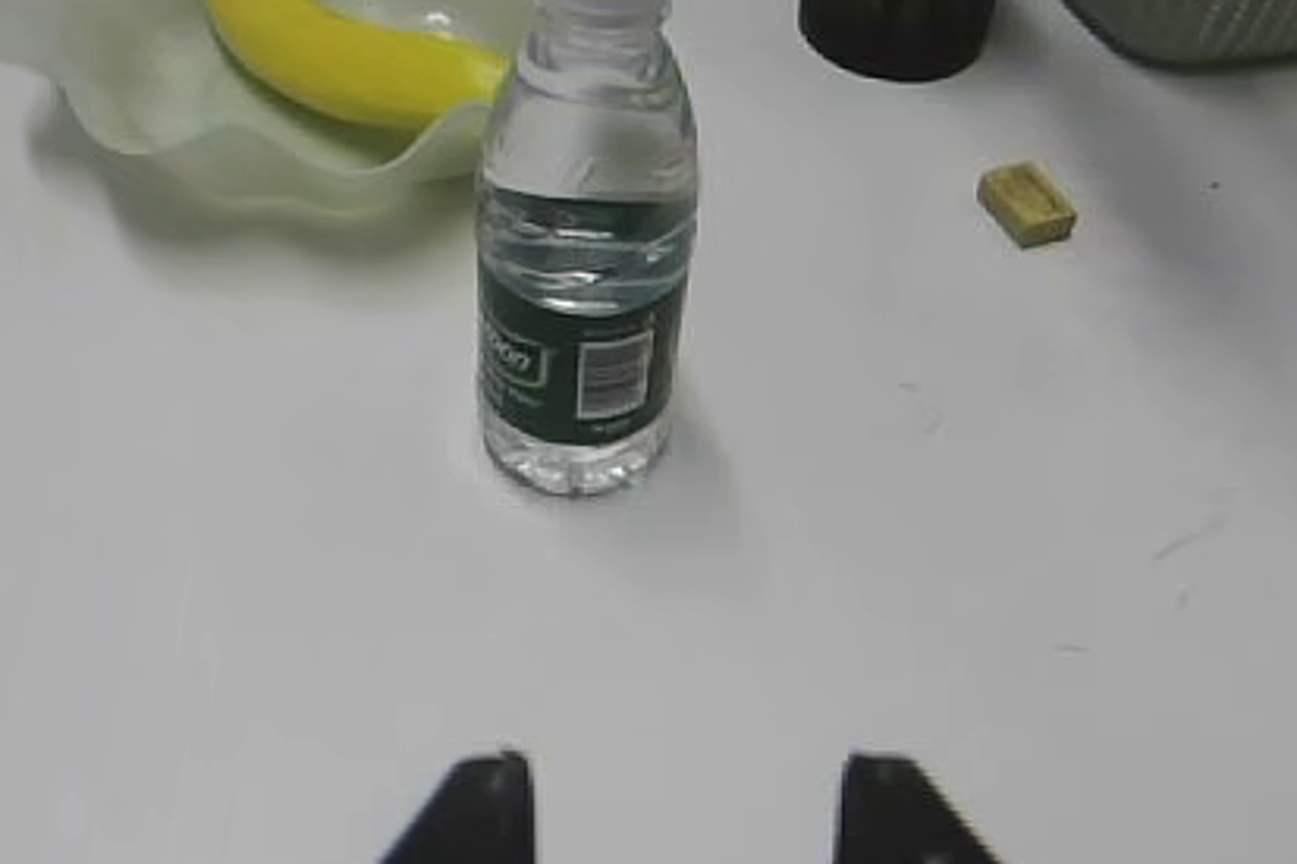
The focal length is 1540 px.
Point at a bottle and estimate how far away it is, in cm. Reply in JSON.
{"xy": [588, 164], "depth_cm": 37.5}
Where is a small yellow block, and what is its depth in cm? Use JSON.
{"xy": [1019, 193], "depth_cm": 55.6}
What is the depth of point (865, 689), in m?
0.422
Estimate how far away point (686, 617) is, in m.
0.434
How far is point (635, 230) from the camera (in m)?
0.388
